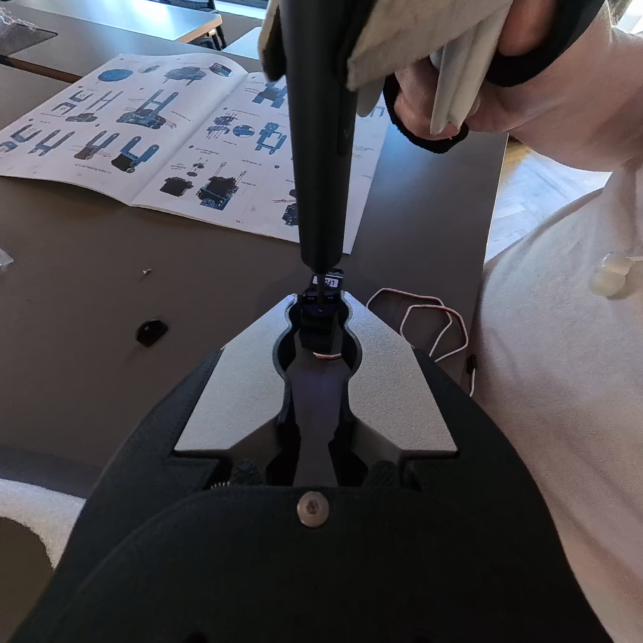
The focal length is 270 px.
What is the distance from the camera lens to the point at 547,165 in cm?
204.5

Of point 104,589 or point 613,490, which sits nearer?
point 104,589

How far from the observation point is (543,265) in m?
0.17

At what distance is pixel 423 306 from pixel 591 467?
12.1 cm

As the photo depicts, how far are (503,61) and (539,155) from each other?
9.346 ft

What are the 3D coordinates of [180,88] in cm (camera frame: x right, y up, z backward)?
(-17.1, 28.3, -32.8)

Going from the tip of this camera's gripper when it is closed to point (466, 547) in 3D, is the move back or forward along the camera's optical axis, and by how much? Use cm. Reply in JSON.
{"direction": "back", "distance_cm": 10.7}

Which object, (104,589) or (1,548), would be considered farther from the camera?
(1,548)

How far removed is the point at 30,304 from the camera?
197mm

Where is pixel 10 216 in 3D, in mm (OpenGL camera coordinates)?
(-276, 93, -239)

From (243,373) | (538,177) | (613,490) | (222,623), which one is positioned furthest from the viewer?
(538,177)

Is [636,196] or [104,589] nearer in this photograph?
[104,589]

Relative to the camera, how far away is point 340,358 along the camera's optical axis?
184 millimetres

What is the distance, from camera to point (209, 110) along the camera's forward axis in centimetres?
32.7

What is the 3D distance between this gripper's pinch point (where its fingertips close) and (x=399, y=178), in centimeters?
19.9

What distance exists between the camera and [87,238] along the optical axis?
229 mm

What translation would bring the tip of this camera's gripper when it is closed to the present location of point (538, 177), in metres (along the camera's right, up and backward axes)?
(1.587, 1.039, -1.817)

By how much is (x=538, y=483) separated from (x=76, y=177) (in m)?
0.42

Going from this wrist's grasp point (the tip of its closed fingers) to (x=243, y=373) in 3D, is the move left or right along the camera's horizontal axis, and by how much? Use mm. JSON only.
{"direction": "left", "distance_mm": 24}

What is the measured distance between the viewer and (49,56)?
393 millimetres

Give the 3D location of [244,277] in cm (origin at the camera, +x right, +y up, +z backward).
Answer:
(-6.1, 3.5, -21.4)

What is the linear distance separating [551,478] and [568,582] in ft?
0.41

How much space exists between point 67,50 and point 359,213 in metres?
0.54

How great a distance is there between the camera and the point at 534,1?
0.07 metres

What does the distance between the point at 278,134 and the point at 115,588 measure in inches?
14.47

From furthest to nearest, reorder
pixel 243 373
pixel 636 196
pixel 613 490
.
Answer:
pixel 636 196, pixel 613 490, pixel 243 373

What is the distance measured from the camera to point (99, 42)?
0.42 meters
